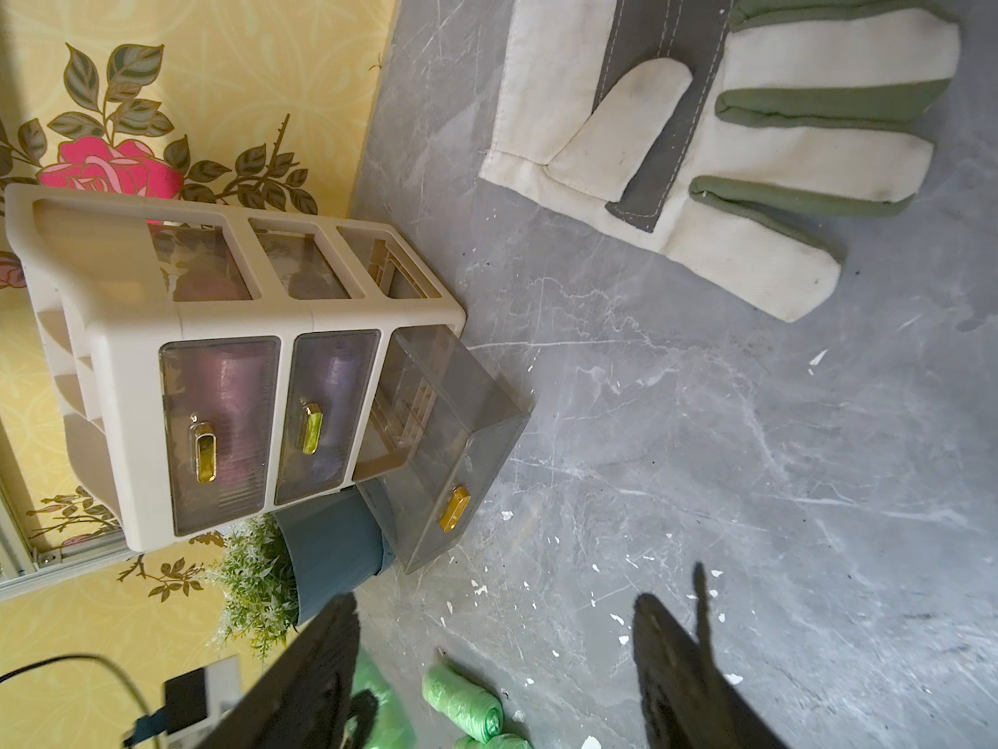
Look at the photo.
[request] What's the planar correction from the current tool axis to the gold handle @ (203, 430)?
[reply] Left 20.4 centimetres; down 8.0 centimetres
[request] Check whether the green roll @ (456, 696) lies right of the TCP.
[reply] Nope
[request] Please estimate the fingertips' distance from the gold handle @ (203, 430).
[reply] 29.0 centimetres
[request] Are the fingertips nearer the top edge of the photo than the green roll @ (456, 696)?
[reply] Yep
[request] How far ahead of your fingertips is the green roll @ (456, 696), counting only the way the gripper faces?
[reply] 19.1 centimetres
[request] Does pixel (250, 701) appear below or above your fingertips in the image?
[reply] Below
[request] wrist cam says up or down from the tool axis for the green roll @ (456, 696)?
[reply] Down
